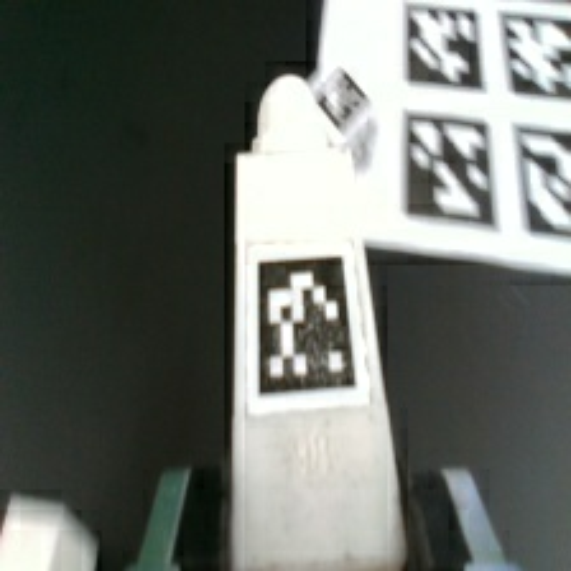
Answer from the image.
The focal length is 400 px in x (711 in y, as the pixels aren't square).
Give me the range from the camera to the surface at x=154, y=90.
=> 0.252m
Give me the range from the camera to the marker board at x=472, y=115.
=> 0.233m
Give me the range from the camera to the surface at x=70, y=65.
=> 0.264m
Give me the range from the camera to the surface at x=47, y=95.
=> 0.255m
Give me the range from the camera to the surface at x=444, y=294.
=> 0.195m
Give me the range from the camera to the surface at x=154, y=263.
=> 0.208m
